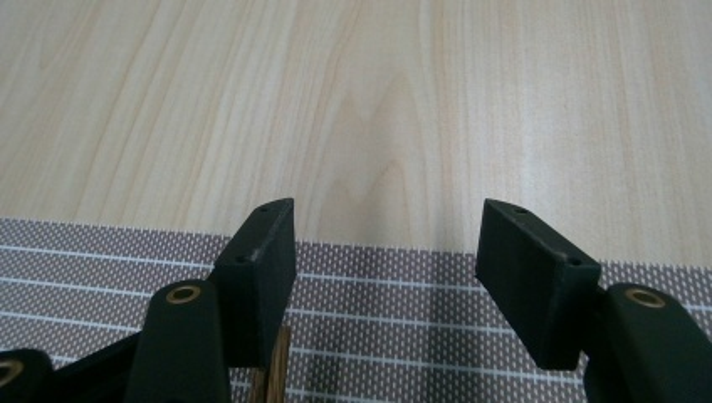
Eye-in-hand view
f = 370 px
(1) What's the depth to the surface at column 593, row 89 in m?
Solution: about 0.14 metres
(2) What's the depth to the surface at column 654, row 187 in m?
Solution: about 0.13 metres
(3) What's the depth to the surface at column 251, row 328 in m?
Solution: about 0.07 metres
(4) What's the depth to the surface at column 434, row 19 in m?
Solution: about 0.16 metres
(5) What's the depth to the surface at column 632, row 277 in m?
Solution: about 0.12 metres
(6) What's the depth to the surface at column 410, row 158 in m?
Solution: about 0.14 metres
